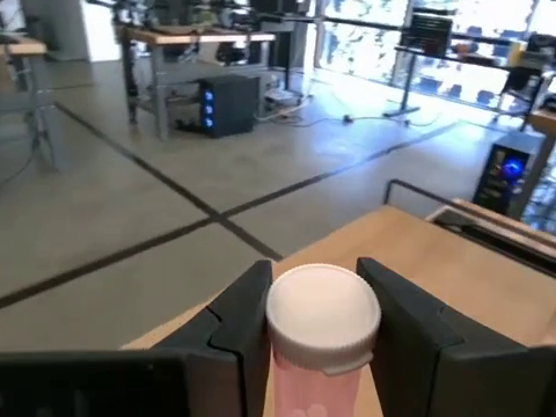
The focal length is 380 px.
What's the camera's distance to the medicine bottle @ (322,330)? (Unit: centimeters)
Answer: 7.7 cm
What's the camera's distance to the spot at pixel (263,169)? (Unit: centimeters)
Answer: 282.3 cm
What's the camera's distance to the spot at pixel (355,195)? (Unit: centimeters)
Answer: 256.7 cm
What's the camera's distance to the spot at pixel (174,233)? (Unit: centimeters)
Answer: 203.3 cm
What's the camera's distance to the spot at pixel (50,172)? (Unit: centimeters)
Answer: 255.7 cm
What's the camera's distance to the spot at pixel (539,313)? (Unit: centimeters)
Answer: 30.7 cm
